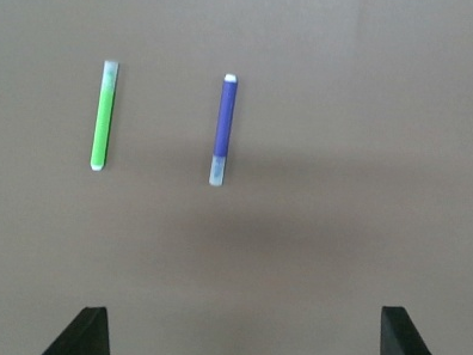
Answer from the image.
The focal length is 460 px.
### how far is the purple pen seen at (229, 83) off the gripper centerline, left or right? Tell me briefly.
Approximately 4.2 cm to the left.

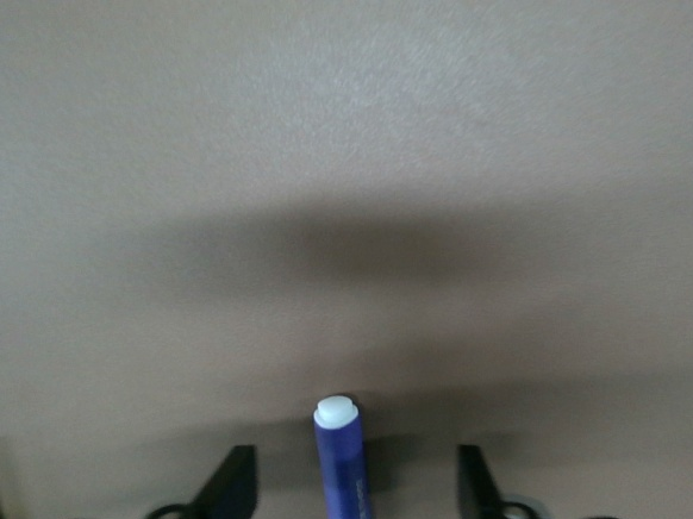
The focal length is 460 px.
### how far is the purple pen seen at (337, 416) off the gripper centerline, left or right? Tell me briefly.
Approximately 0.5 cm to the left.

